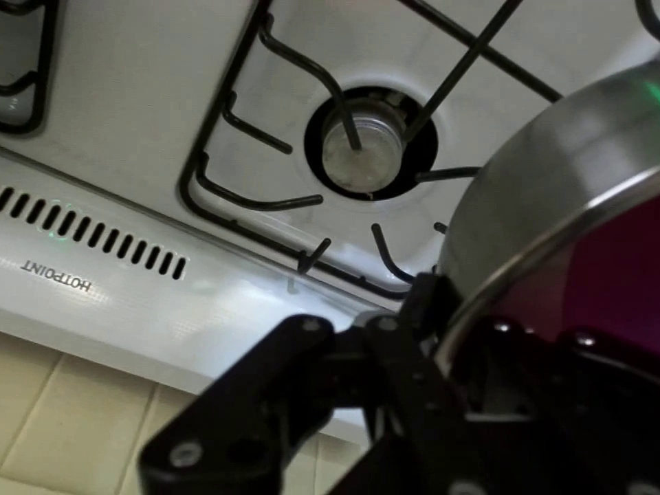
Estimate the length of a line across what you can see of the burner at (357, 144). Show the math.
True size: about 9.8 cm
Edge pixels: (304, 144), (437, 144)
Size in pixels = 437 - 304 = 133 px
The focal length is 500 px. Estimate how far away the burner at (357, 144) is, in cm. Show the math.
Distance = focal length * true size / size in pixels = 500 * 9.8 / 133 = 36.8 cm
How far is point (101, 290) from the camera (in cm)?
37.5
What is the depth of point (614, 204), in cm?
10.8
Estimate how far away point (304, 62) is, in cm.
29.0
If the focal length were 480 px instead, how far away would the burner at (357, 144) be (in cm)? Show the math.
Distance = focal length * true size / size in pixels = 480 * 9.8 / 133 = 35.4 cm
